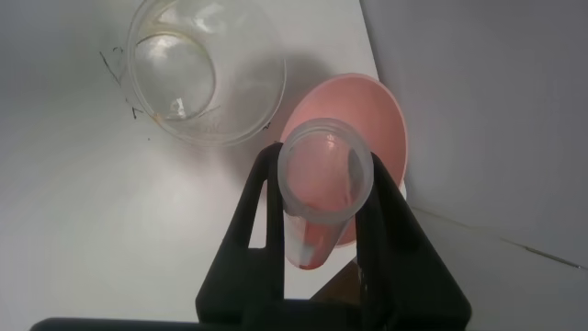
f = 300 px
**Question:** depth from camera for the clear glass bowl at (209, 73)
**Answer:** Along the camera's viewing axis, the clear glass bowl at (209, 73) is 24.5 centimetres out.

